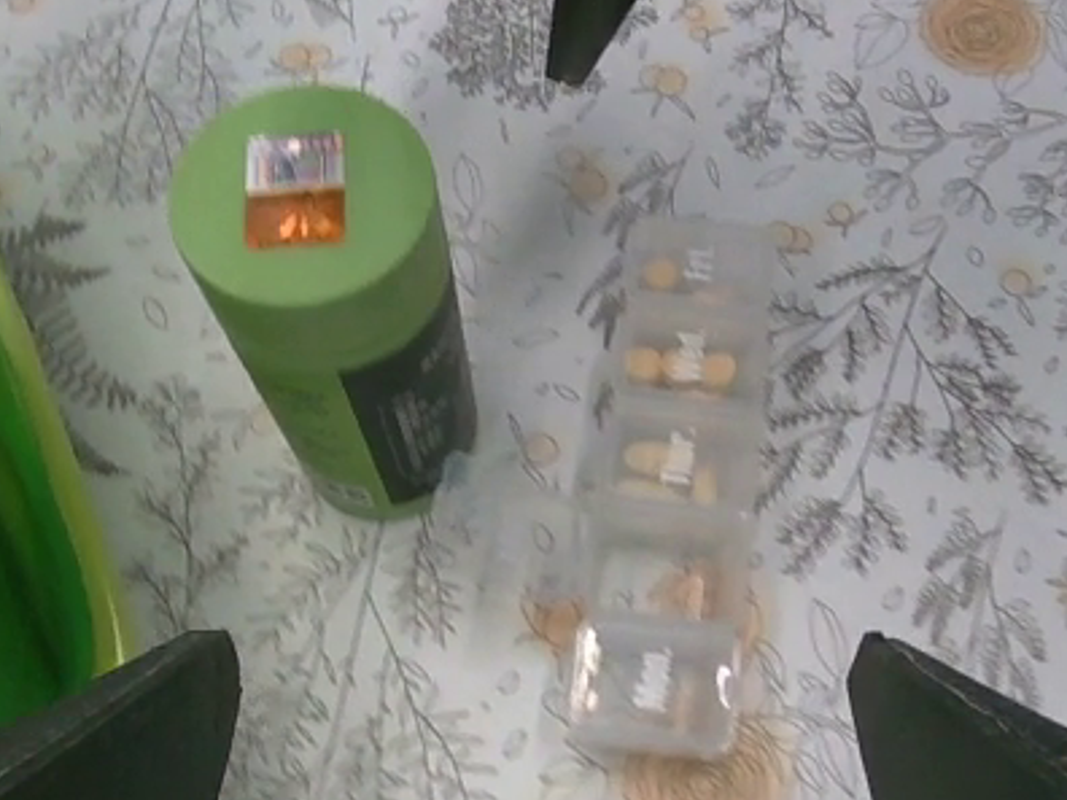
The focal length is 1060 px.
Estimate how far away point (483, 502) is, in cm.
28.4
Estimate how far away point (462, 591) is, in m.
0.275
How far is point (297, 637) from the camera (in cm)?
27.1
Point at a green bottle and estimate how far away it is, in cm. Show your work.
Pixel: (303, 197)
Edge pixels: (241, 357), (445, 241)
Size in pixels = √((445 - 241)² + (357 - 241)²) = 235 px
Actual size ≈ 4.5 cm
Depth = focal length × actual size / size in pixels = 1060 × 4.5 / 235 = 20.3 cm
